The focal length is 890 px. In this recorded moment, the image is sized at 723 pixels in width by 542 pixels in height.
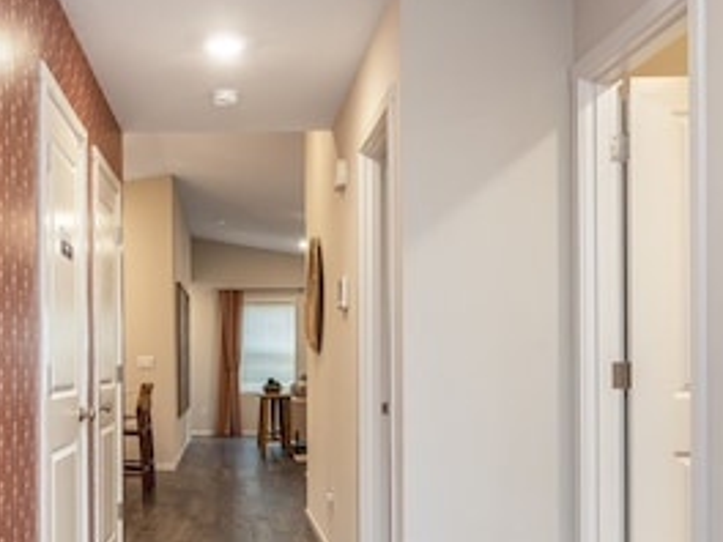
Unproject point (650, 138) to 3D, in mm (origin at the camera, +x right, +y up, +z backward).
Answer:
(851, 384, -2942)

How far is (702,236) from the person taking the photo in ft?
7.34

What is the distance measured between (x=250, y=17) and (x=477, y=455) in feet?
5.69

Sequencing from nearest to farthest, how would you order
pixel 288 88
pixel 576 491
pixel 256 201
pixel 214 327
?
pixel 576 491 → pixel 288 88 → pixel 256 201 → pixel 214 327

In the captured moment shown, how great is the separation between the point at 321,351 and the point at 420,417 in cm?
226

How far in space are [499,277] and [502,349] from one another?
0.74ft

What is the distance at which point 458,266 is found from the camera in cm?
294

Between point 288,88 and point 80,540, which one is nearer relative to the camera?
point 80,540

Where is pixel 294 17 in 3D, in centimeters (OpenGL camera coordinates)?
(-26, 90, -335)

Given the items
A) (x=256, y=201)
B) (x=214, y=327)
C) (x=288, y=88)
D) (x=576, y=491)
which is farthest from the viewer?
(x=214, y=327)

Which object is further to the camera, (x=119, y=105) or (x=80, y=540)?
(x=119, y=105)

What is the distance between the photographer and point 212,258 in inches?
495

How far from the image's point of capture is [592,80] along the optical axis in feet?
9.68

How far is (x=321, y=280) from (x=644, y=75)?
2435mm

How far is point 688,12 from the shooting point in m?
2.36

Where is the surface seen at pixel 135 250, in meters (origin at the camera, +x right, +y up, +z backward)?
(-2.21, 0.20, -8.55)

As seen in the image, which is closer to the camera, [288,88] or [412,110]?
[412,110]

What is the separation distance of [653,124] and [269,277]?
9957 millimetres

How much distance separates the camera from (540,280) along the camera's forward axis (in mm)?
2979

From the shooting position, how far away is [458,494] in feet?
9.42

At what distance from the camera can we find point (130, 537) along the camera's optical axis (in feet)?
17.1

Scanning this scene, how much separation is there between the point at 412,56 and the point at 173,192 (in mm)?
5929

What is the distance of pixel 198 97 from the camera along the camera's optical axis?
4.27 metres
